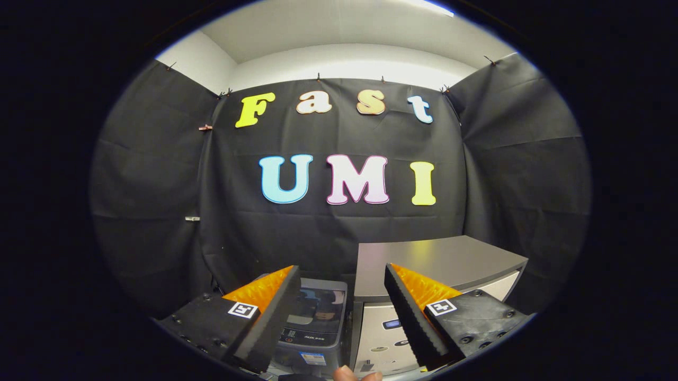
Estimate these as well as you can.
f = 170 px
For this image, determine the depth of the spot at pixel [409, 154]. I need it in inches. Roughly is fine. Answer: It's about 40 in away.
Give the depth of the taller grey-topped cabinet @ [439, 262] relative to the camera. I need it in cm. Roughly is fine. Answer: I'd estimate 32 cm.
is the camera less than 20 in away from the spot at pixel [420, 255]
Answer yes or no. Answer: Yes
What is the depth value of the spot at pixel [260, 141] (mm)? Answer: Close to 974 mm.
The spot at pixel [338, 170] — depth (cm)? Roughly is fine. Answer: 99 cm from the camera.
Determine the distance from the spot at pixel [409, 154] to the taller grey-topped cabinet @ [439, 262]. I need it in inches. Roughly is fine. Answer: Somewhere around 34 in.
